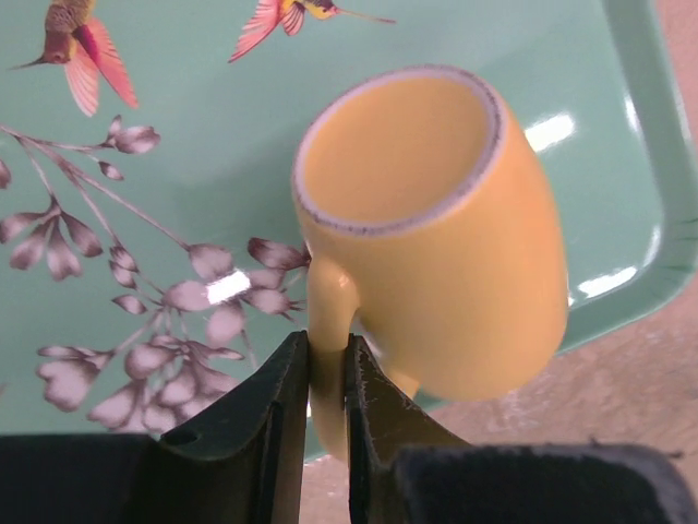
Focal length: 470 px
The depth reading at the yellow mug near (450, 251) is 13 cm.
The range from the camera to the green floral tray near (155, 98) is 21 cm.
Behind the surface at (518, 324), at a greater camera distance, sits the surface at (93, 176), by 6 cm.
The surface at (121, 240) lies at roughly 21 cm from the camera.
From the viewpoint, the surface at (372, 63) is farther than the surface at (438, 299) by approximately 8 cm.
